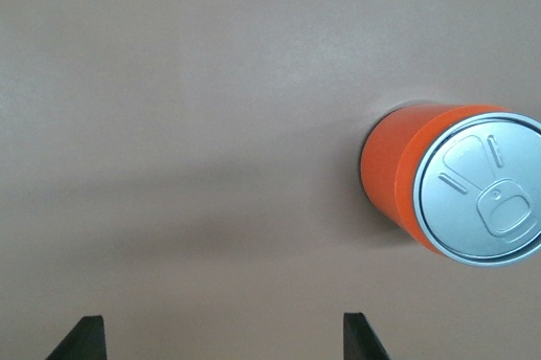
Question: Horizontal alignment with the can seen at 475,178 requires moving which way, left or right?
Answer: Right.

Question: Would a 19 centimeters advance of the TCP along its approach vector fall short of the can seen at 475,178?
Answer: Yes.

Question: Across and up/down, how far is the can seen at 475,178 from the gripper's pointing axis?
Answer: Right: 24.7 centimeters, up: 2.3 centimeters.

